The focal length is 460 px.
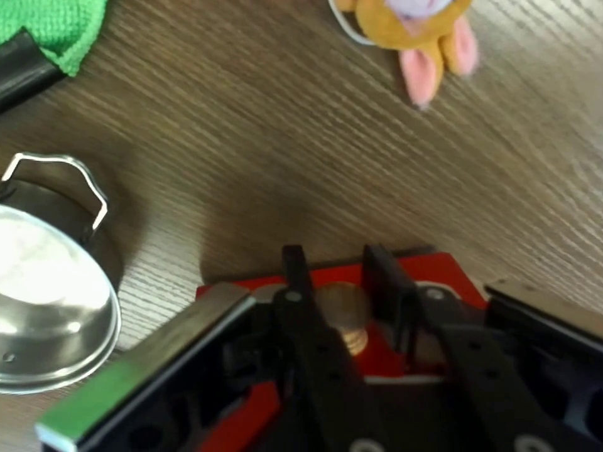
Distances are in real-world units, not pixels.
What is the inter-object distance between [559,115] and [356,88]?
83mm

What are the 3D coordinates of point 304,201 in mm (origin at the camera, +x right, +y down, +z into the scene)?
(1, -11, 199)

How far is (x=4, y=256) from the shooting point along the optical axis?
19.5cm

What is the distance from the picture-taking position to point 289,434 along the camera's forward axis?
0.082 meters

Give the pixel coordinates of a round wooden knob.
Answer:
(343,307)

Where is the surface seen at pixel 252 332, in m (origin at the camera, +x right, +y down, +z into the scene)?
(-0.013, 0.029, 0.124)

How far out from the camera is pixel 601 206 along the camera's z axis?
217 millimetres

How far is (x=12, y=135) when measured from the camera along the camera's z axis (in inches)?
6.62

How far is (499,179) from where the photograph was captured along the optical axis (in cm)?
20.4

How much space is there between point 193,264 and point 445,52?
13.5 centimetres

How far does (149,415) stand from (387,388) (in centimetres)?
4.8

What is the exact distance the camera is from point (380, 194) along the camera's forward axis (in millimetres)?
201

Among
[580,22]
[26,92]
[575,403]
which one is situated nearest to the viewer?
[575,403]

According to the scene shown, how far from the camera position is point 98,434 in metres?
0.078

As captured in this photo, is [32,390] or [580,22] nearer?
[580,22]

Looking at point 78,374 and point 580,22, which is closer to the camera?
point 580,22

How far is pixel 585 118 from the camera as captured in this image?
0.193m

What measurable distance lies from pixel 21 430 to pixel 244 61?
0.820 ft
